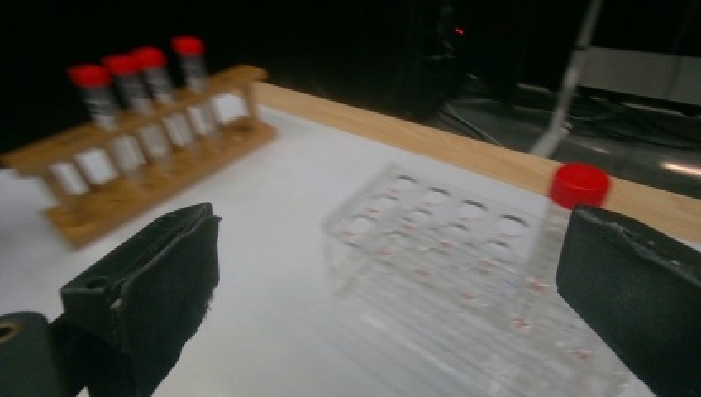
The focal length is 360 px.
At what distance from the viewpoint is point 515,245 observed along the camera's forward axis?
0.631ft

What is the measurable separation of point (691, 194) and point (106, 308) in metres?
1.669

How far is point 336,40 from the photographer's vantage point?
1.480 m

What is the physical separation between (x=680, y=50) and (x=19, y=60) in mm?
2063

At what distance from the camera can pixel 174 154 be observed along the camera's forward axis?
1.319ft

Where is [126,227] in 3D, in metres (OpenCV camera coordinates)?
(-0.207, 0.027, 0.331)

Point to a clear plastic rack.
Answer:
[438,240]

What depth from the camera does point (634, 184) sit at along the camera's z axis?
36.2 centimetres

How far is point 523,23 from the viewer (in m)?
1.367

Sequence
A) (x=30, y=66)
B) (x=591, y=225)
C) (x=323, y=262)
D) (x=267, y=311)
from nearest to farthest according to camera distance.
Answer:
(x=591, y=225)
(x=267, y=311)
(x=323, y=262)
(x=30, y=66)

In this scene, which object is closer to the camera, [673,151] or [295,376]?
[295,376]

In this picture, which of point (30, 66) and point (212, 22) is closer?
point (30, 66)

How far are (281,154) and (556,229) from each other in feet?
1.041

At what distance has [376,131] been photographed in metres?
0.486

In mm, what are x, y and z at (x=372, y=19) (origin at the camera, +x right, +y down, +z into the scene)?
(90, -699, 1399)

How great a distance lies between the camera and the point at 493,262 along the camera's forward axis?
186 millimetres

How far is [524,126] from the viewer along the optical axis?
1667 mm

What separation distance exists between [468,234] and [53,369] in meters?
0.188
